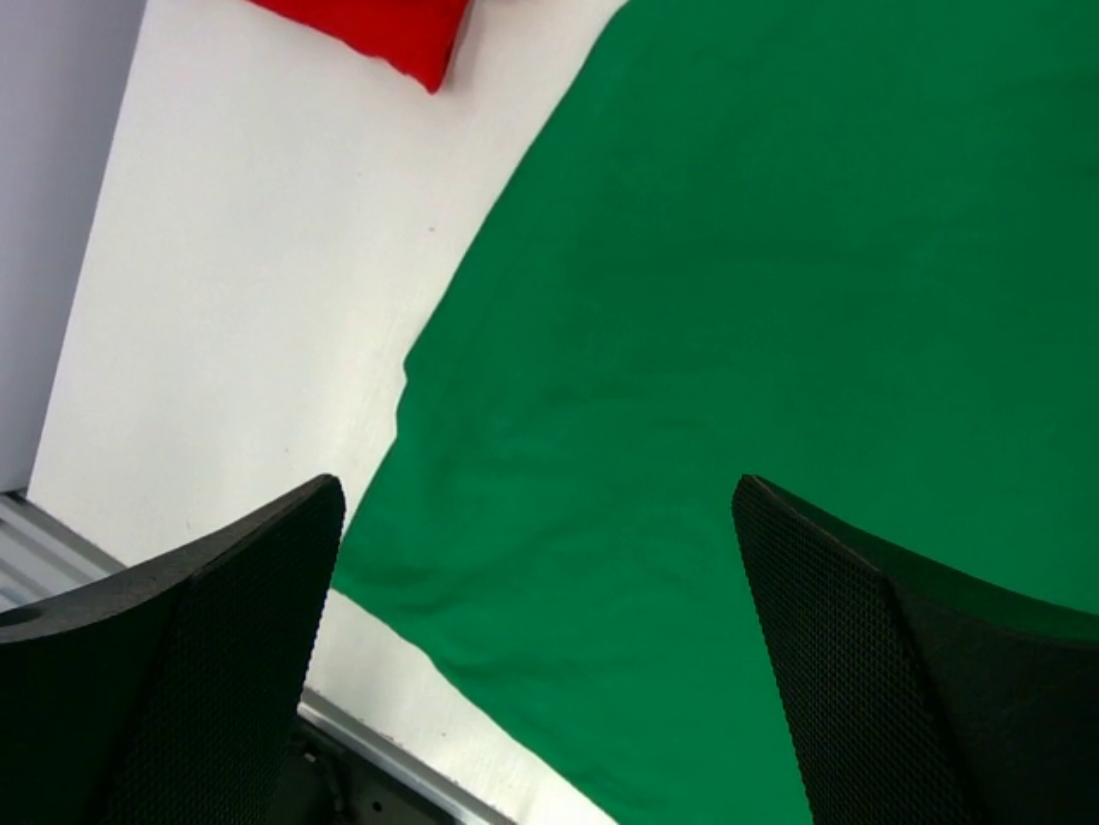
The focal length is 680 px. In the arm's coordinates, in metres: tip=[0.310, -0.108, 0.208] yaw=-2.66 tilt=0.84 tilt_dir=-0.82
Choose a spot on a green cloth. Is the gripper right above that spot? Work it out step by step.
Green cloth: at (787, 250)
Going straight down, the gripper lands at: (652, 425)
Error right in the image: about 0.061 m
Error up in the image: about 0.083 m
Image right, in the arm's axes = (cos(yaw), sin(yaw)) = (cos(-2.66), sin(-2.66)) = (-0.886, -0.463)
Image up, in the arm's axes = (-sin(yaw), cos(yaw)) = (0.463, -0.886)
Move = error right * image right + error up * image up = 0.061 * (-0.886, -0.463) + 0.083 * (0.463, -0.886) = (-0.016, -0.102) m
Goal = tip + move = (0.310, -0.108) + (-0.016, -0.102) = (0.294, -0.210) m
Length of the move = sqrt((-0.016)^2 + (-0.102)^2) = 0.103 m
Lined up (within 0.02 m)? 0.103 >= 0.02, so no
